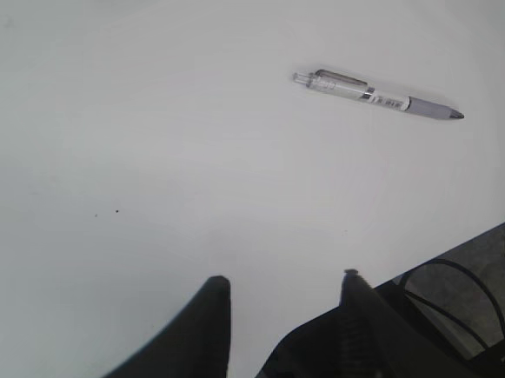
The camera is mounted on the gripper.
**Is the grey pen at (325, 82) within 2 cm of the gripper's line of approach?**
no

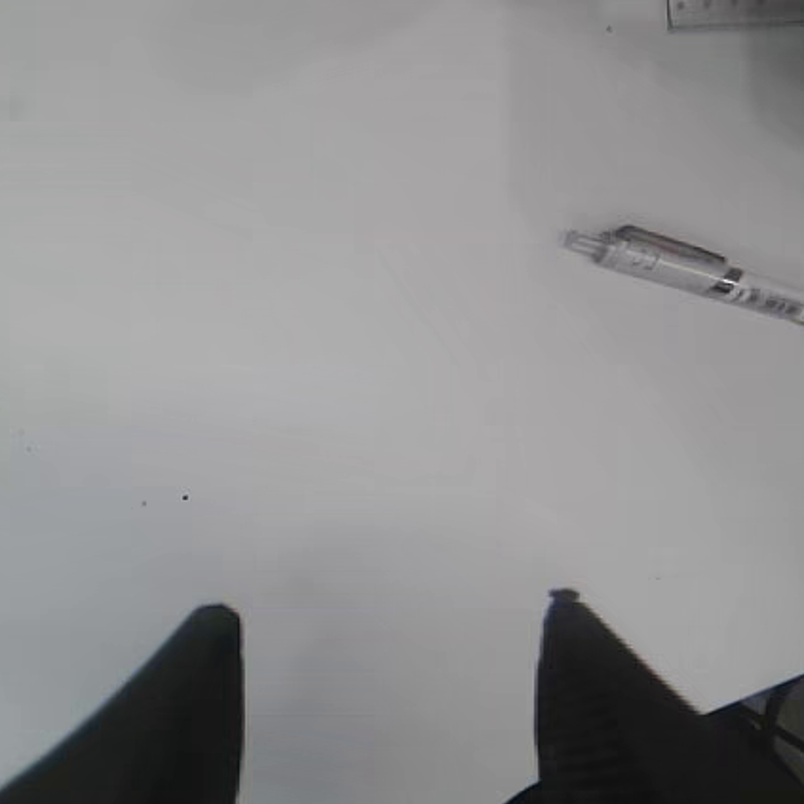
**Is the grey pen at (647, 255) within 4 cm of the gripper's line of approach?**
no

